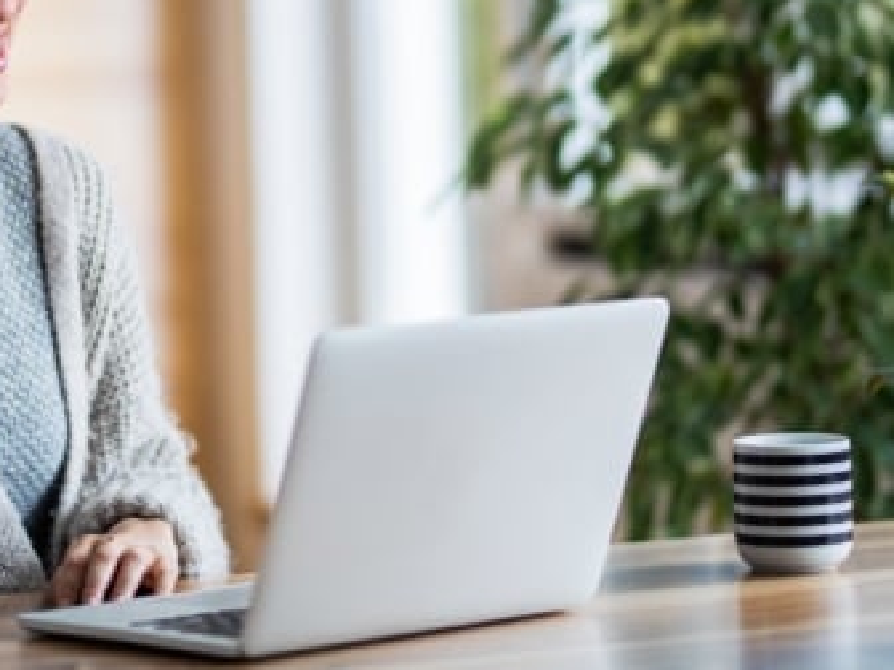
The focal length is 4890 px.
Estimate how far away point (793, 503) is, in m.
3.629
